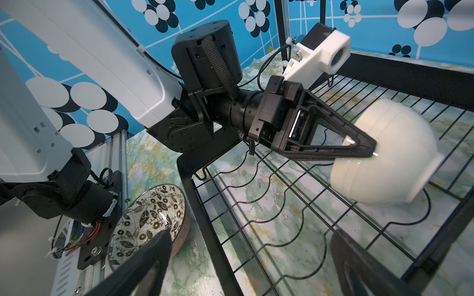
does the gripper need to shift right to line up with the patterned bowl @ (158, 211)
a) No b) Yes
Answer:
a
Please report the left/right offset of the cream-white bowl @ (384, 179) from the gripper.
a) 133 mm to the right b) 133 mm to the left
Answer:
a
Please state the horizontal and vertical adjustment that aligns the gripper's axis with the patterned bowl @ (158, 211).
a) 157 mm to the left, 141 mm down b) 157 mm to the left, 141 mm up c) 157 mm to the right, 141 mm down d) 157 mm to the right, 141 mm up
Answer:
a
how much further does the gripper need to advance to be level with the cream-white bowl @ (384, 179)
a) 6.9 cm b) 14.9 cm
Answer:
a
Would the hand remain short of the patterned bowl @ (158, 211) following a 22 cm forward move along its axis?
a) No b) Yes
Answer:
a
